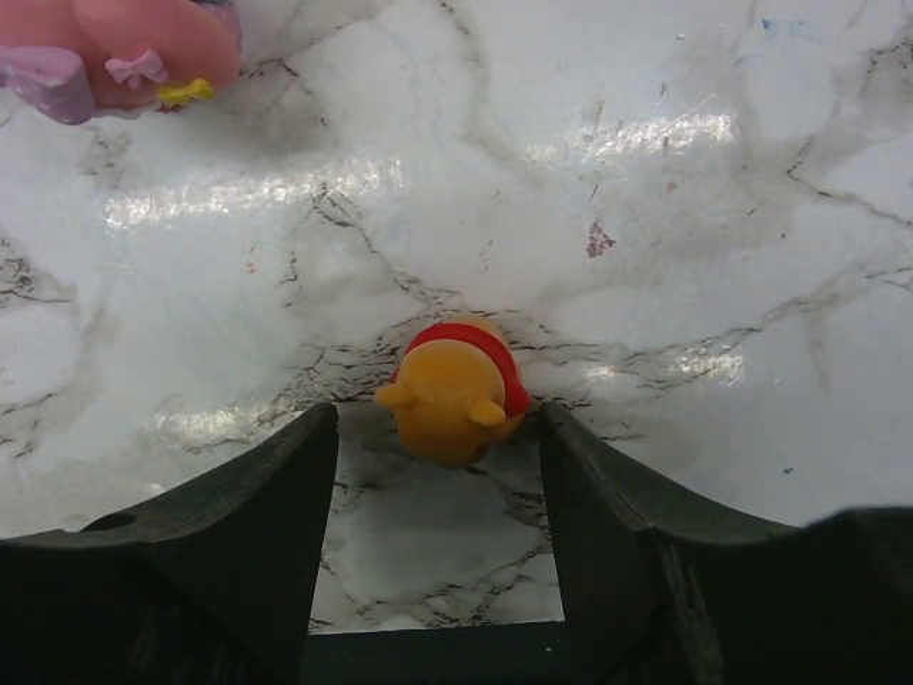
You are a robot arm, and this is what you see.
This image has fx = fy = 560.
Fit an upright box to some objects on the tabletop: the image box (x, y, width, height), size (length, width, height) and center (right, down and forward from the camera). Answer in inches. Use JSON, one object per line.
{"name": "yellow bear figurine", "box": [375, 318, 156, 150], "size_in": [1.2, 1.1, 1.5], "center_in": [0.0, 0.4, 5.2]}

